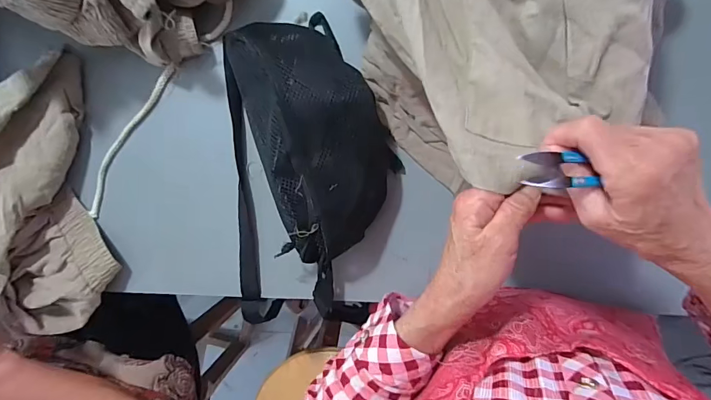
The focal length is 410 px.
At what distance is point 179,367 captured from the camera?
647mm

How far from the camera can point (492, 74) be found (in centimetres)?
29.5

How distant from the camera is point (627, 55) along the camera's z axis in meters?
0.272

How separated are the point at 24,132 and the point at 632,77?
612 mm

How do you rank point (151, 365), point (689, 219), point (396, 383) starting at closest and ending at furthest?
1. point (689, 219)
2. point (396, 383)
3. point (151, 365)

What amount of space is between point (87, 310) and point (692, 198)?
0.614 m

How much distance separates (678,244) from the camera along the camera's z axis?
0.243 m

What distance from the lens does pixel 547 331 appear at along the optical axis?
12.93 inches

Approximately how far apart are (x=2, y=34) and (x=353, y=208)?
20.23 inches

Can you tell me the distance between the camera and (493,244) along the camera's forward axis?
0.271m

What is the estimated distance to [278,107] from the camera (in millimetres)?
403

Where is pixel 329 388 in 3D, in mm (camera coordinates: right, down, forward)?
(-22, 158, 337)

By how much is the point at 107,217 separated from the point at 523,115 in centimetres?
50.8

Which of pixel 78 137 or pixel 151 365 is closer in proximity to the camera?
pixel 78 137

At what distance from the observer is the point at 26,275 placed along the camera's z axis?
513 mm

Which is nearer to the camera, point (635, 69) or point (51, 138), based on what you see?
point (635, 69)

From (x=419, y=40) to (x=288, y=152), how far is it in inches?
6.64

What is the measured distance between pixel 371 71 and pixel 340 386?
12.84 inches

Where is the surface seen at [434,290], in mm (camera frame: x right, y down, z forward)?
(58, 67, 303)

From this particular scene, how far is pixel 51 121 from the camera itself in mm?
484

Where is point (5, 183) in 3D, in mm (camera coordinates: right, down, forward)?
(-415, -20, 474)

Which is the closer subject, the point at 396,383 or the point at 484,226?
the point at 484,226

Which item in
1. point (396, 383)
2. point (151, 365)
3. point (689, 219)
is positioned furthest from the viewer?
point (151, 365)
